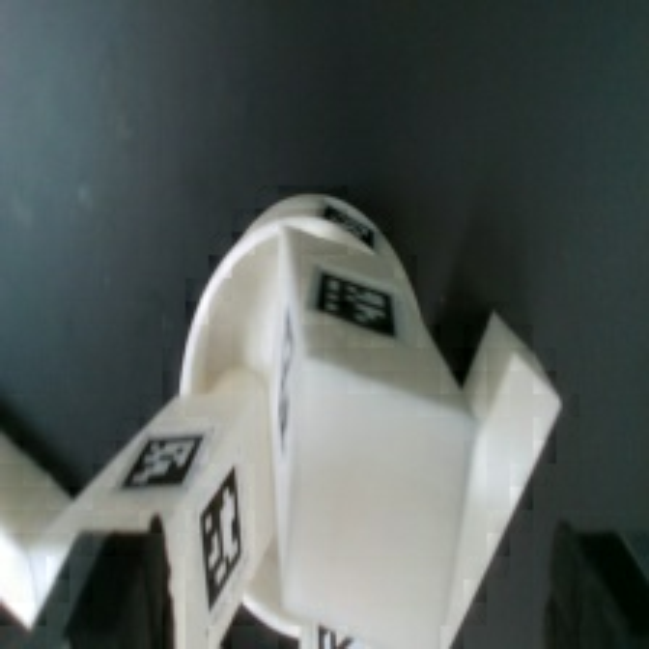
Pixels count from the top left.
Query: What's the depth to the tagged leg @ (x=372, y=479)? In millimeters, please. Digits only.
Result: 94
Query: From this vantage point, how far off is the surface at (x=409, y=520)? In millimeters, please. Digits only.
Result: 95
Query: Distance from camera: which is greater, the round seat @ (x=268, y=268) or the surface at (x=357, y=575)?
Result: round seat @ (x=268, y=268)
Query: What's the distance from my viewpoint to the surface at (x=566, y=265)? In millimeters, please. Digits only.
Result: 187
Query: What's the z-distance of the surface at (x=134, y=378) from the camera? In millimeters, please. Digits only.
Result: 213
